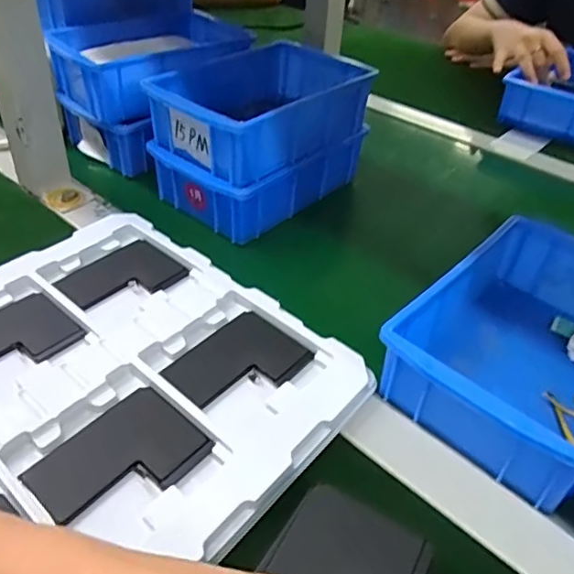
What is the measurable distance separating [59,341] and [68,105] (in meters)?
0.315

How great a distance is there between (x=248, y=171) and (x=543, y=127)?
0.457 meters

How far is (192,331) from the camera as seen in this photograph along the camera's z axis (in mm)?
408

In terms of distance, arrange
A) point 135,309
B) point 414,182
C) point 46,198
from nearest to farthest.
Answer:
point 135,309 < point 46,198 < point 414,182

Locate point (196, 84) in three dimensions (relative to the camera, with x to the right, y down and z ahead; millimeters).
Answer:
(-90, -201, 534)

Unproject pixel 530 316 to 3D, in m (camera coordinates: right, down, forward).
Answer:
(0.196, 0.023, 0.461)

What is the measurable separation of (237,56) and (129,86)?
0.374 ft

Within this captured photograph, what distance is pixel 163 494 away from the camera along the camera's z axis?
0.317 metres

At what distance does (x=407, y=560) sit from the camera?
0.284m

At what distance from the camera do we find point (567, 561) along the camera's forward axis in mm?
326

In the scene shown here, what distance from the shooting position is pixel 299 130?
19.19 inches

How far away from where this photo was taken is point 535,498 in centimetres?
33.5

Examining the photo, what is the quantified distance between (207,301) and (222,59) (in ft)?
0.876

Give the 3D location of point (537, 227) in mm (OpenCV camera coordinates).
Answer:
(202, -49, 456)

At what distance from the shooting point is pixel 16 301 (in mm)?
424

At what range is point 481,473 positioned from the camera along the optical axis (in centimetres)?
35.7

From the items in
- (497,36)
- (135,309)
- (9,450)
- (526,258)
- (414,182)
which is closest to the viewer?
(9,450)

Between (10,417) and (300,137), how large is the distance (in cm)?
32.1

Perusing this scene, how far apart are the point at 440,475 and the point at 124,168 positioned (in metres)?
0.432

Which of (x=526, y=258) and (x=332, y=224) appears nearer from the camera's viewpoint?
(x=526, y=258)

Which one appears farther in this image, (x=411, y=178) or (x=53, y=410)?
(x=411, y=178)

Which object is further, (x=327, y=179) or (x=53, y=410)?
(x=327, y=179)

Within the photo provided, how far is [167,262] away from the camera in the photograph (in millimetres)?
469
